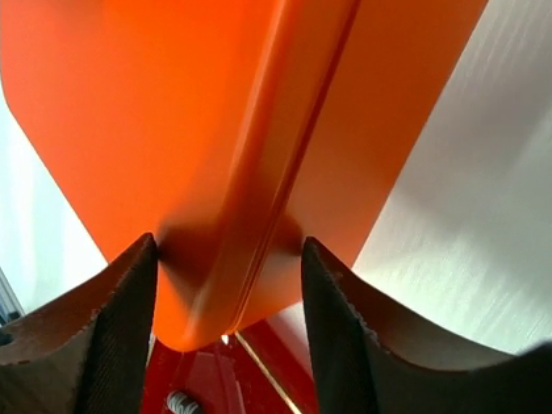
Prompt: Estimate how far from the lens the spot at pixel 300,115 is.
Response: Roughly 4.4 in.

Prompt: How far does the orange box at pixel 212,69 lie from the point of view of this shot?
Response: It's about 4.5 in away.

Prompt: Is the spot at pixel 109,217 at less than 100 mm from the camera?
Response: No.

